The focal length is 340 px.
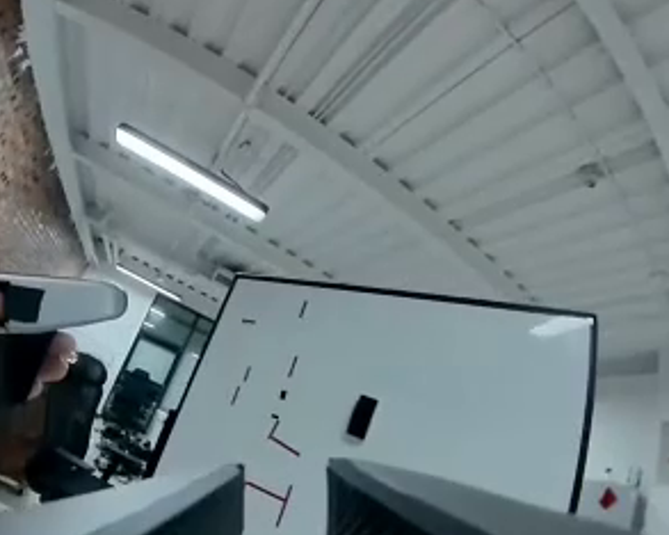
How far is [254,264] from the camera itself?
4.250m

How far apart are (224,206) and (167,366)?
3524 mm

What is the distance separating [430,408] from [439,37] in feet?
5.221

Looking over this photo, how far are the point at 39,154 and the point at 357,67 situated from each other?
2.569 metres

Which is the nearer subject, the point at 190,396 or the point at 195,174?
the point at 190,396

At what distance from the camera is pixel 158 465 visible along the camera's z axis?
0.987 metres

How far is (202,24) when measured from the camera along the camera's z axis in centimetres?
165.9

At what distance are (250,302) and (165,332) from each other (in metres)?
5.019

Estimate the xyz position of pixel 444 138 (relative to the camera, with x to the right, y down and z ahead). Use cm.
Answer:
(65.8, -76.3, 199.2)

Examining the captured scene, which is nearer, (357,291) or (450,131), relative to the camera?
(357,291)

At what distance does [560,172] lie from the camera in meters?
1.909

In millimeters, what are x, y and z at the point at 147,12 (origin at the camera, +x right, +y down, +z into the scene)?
(-1044, -1540, 1610)

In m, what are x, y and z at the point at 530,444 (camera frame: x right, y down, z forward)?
(0.473, 0.403, 0.715)

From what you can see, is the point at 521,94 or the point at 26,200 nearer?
the point at 521,94

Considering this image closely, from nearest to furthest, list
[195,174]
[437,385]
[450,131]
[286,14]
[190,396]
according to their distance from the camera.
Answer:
[437,385] < [190,396] < [286,14] < [450,131] < [195,174]

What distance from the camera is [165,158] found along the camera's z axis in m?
2.119

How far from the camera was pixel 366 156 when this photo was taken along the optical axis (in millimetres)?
2283

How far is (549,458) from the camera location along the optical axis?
68.5 cm

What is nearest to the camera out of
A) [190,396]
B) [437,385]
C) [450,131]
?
[437,385]

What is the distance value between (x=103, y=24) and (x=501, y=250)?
125.20 inches

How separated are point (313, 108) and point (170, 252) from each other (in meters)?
3.462

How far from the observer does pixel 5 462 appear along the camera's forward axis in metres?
1.369

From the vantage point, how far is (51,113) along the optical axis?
2065 millimetres
